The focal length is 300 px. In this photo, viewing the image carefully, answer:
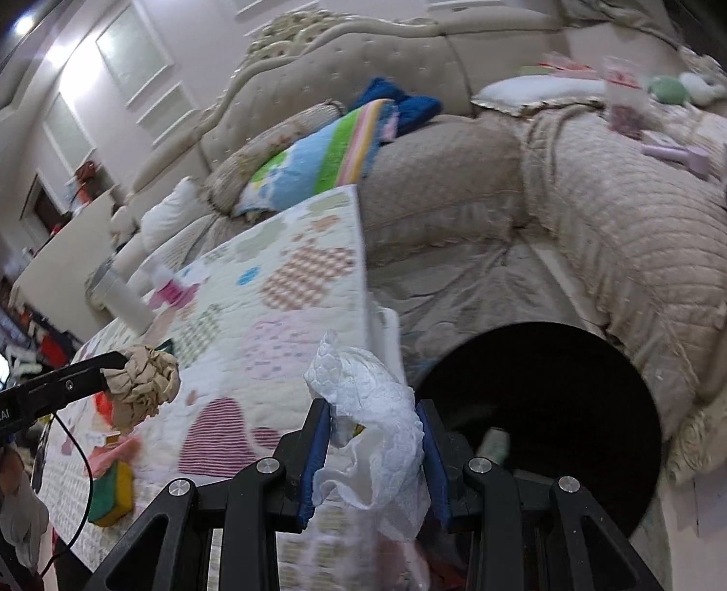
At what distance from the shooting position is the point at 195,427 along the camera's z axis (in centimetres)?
25.7

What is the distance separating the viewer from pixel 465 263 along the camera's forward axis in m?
1.01

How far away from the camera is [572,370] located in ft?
0.66

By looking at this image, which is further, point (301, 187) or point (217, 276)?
point (301, 187)

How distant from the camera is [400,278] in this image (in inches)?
42.32

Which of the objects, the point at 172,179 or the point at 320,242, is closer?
the point at 320,242

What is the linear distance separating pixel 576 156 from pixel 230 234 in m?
1.24

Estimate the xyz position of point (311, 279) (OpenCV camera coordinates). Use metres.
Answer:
(-0.061, -0.020, 0.353)

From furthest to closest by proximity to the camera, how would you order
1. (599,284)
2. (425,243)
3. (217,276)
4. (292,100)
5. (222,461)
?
(292,100)
(425,243)
(599,284)
(217,276)
(222,461)

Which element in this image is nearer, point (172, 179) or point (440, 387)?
point (440, 387)

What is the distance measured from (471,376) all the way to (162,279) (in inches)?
21.57

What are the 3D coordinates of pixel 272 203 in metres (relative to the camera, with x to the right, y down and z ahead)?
(-0.319, -0.334, 1.005)

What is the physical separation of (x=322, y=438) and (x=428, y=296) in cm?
90.4

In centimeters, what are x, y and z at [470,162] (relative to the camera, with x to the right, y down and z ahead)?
(35.6, -45.9, 90.6)

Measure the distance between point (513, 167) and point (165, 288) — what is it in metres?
1.06

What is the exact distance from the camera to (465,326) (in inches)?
32.68

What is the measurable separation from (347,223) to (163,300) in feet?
1.52

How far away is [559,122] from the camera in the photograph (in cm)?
71.2

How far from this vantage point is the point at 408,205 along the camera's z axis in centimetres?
101.1

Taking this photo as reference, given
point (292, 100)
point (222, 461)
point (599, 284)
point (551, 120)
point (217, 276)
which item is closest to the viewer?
point (222, 461)

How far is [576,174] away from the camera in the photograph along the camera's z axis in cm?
60.9

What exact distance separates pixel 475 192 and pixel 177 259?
54.03 inches

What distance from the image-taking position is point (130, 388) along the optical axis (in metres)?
0.12
